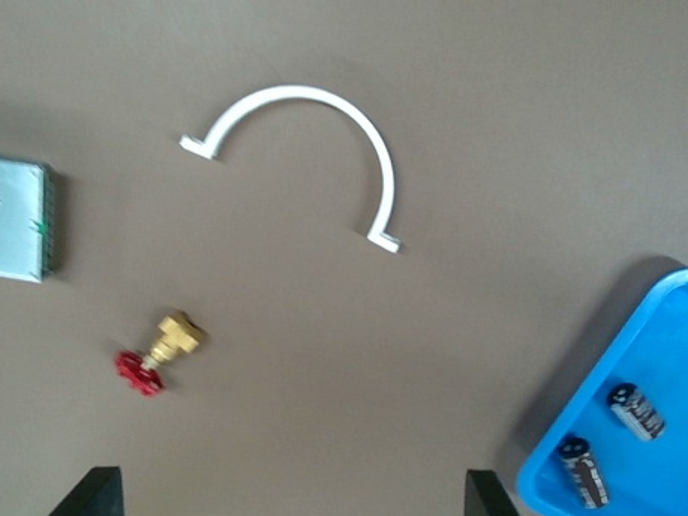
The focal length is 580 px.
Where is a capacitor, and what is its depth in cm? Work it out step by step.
Location: (576, 458)
Endpoints: (567, 437), (602, 506)
Apparent size = sqrt((602 - 567)**2 + (506 - 437)**2) = 77 px
Actual size ~ 7.2 cm
Depth = focal length * actual size / apparent size = 580 * 7.2 / 77 = 54.2 cm
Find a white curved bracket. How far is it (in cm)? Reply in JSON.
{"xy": [207, 147], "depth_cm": 47.2}
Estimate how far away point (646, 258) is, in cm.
50.4
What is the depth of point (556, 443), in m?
0.519
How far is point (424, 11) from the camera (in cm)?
46.0
